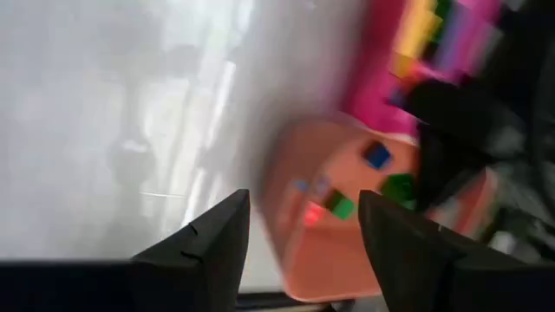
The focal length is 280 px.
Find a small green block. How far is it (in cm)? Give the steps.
Position in the image: (340, 204)
Edges: (329, 196), (351, 214)
Size in pixels = √((351 − 329)² + (214 − 196)²) = 28 px
Real size ≈ 3.9 cm
Distance from the camera = focal length × real size ÷ size in pixels = 280 × 3.9 ÷ 28 = 39.0 cm
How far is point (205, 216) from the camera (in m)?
0.080
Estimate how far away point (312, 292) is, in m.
0.298
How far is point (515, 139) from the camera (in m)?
0.137
